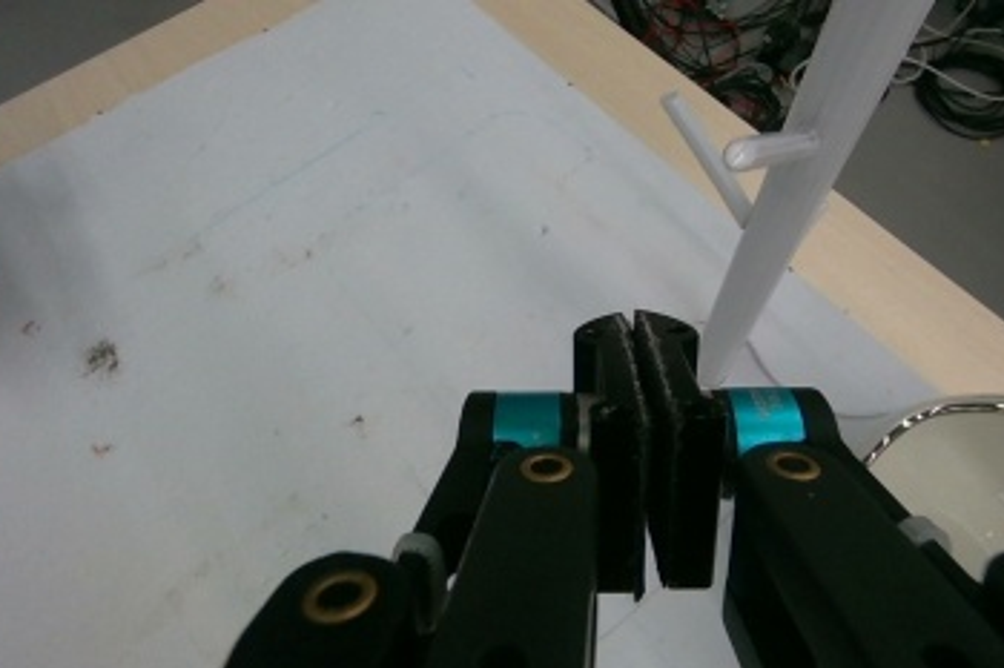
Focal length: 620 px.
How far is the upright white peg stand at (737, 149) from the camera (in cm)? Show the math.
Actual span ≈ 6.0 cm
Endpoints: (665, 109), (824, 197)
Span in the image = √((824 - 665)² + (197 - 109)²) = 182 px
Depth = focal length · actual span / span in the image = 620 · 6.0 / 182 = 20.4 cm
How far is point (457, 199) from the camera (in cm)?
39.2
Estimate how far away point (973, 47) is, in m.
1.32
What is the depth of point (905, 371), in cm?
34.5
